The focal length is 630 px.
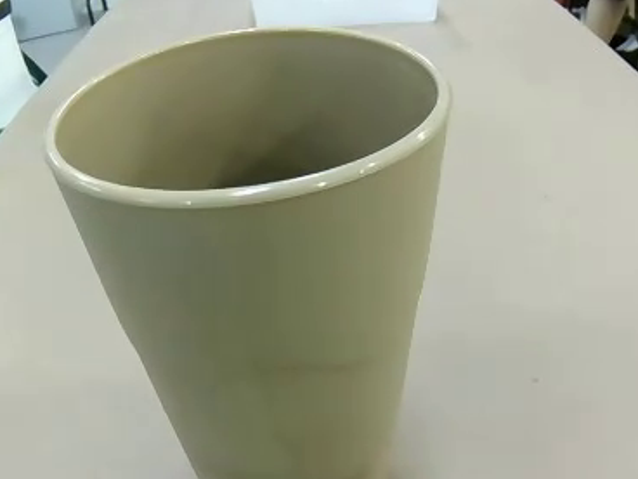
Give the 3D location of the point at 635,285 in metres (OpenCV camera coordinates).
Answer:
(0.169, 0.020, 0.308)

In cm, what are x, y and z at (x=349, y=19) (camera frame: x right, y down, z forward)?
(3.4, -23.4, 64.3)

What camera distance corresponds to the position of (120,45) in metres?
0.665

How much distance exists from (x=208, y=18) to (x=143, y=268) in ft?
2.196

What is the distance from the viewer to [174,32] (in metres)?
0.683

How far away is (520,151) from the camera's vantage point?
1.377 ft

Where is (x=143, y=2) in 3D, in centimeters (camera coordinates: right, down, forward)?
(-23.7, -33.6, 81.6)

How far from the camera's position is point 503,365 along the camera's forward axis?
0.271 metres

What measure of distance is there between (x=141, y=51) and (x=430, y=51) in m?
0.300

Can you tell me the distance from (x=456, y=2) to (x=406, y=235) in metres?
0.672

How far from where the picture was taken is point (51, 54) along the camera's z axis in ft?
10.807

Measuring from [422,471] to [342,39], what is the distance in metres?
0.161

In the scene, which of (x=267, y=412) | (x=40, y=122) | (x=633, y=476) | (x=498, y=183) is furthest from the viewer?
(x=40, y=122)

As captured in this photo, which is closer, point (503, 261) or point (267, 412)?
point (267, 412)

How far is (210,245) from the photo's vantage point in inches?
4.12

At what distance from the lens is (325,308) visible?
4.70 inches

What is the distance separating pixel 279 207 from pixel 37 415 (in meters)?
0.217

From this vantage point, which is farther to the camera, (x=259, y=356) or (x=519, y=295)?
(x=519, y=295)

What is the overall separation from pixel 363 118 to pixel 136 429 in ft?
0.547

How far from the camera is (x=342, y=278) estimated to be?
0.116m

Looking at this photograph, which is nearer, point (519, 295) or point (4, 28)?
point (519, 295)

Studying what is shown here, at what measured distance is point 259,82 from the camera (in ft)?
0.562

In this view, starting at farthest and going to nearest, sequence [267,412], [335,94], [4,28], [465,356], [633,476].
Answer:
1. [4,28]
2. [465,356]
3. [633,476]
4. [335,94]
5. [267,412]
